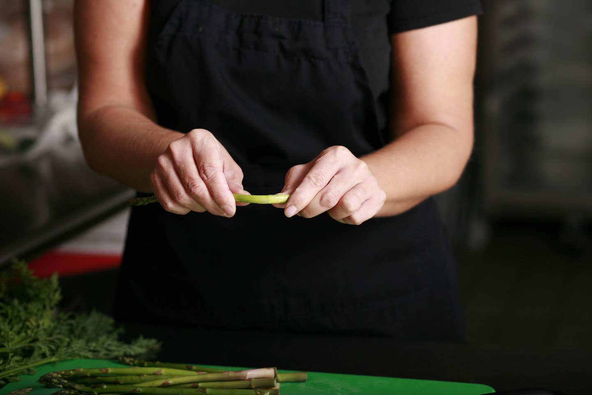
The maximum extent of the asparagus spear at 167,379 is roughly 8.4 inches.
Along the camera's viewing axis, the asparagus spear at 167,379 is 35.5 inches out.
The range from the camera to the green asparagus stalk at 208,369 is 37.0 inches.
